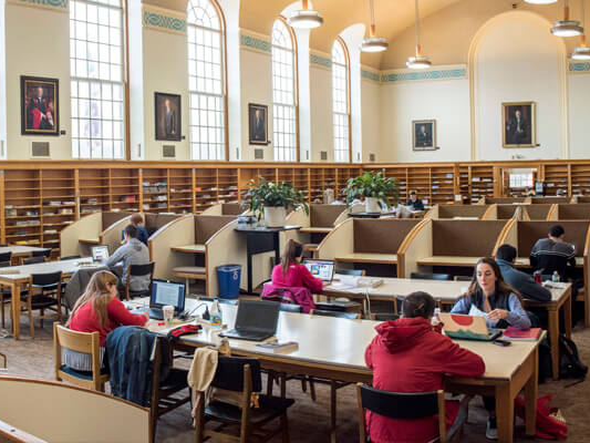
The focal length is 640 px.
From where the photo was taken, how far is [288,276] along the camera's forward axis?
5.80m

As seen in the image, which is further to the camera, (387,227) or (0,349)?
(387,227)

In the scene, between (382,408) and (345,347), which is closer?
(382,408)

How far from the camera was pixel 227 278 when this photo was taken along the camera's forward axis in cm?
884

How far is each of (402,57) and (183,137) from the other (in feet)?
34.6

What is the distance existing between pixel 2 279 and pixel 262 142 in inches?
425

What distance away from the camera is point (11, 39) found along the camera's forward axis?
37.3 ft

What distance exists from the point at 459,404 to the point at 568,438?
1179 mm

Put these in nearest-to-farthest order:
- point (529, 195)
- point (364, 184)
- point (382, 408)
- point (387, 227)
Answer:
point (382, 408), point (387, 227), point (364, 184), point (529, 195)

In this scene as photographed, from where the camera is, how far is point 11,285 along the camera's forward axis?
678 cm

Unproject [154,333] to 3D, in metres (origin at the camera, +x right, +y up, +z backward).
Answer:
(-0.89, -0.71, -4.01)

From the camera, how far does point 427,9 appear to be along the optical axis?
21.3m

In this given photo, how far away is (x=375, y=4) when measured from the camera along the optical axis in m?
19.6

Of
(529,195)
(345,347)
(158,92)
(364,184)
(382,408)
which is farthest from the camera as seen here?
(529,195)

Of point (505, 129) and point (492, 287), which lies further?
point (505, 129)

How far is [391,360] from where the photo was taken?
3157 millimetres

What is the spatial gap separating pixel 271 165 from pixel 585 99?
10.5m

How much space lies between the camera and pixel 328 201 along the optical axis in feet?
59.3

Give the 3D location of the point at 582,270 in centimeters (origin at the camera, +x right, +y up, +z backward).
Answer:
(333, -57, -738)

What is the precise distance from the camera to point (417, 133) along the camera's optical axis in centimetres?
2217

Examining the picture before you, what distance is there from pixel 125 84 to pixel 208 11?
3.30m

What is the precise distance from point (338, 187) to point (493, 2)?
7988mm

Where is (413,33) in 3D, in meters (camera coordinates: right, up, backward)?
(4.06, 6.43, -21.81)
